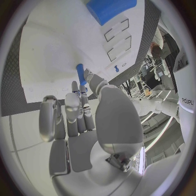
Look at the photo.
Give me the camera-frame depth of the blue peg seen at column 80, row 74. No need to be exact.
11 cm

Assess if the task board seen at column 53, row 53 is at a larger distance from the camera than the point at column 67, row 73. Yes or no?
No

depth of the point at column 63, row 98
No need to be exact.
25 cm

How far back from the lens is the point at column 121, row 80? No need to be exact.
47 cm

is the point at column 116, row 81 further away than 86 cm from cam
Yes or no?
No

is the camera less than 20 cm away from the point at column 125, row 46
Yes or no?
Yes

